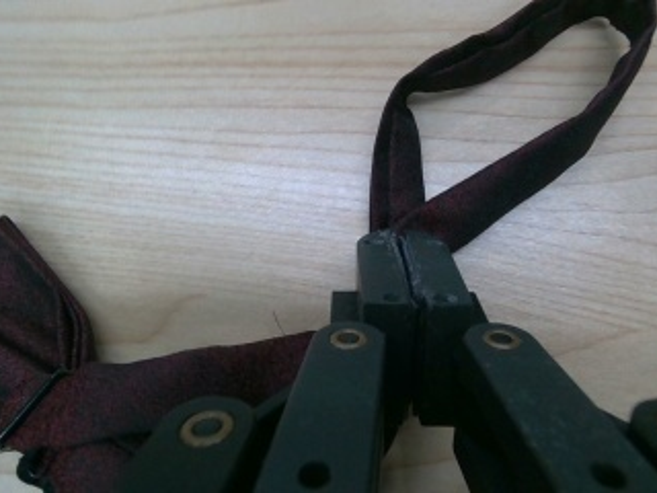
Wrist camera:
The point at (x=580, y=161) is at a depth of 0.110 m.
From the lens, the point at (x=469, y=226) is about 0.099 m away.
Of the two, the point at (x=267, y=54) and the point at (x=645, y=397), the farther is the point at (x=267, y=54).
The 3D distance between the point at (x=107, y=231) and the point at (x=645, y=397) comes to 0.143 m.
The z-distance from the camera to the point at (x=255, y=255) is 0.118 m.
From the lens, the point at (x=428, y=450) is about 0.106 m away.
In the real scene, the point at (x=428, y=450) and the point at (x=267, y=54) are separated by 0.112 m, point to point.
